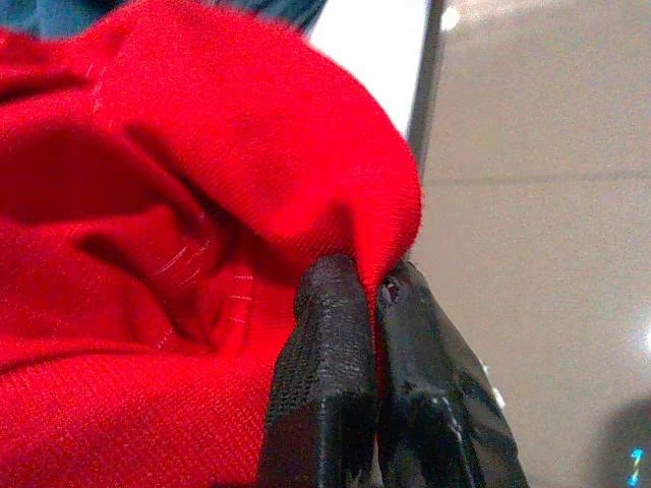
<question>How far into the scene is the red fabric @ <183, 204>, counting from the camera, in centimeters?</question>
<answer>About 11.1 cm</answer>
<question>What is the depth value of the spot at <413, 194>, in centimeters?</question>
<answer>About 8.5 cm</answer>
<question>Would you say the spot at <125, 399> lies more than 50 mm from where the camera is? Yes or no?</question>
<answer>Yes</answer>
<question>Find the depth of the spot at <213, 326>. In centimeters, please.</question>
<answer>About 12.4 cm</answer>
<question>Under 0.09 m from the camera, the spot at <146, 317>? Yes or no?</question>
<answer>No</answer>
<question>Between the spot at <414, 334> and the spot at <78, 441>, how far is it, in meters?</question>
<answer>About 0.064 m</answer>
